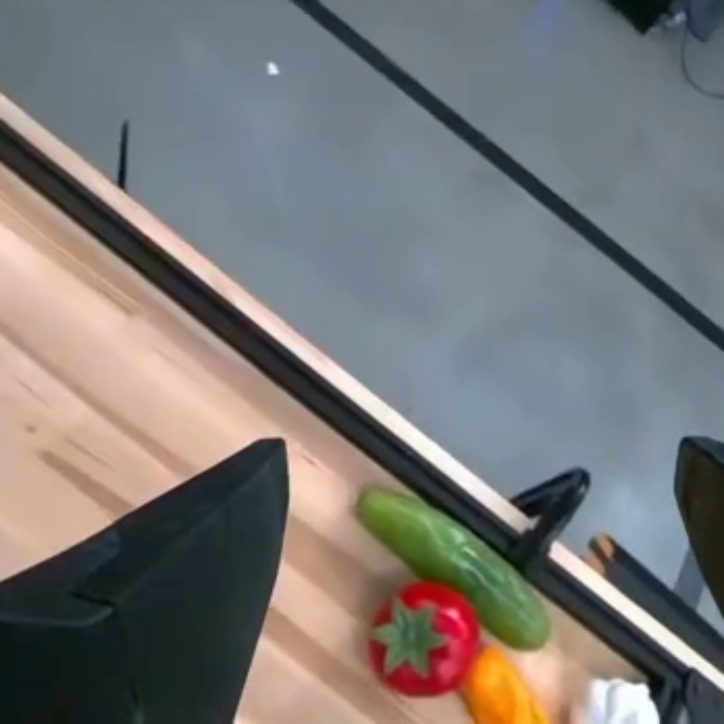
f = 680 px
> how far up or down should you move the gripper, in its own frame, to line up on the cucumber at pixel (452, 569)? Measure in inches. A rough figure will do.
down by 10
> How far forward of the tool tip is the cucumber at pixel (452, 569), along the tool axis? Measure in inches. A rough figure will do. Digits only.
11
